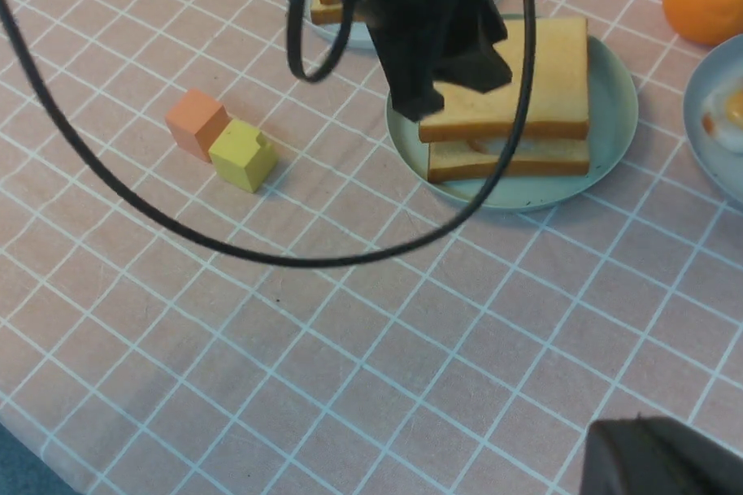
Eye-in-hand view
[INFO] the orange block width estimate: 4.1 centimetres
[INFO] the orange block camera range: 56.9 centimetres
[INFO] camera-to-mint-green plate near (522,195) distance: 55.3 centimetres
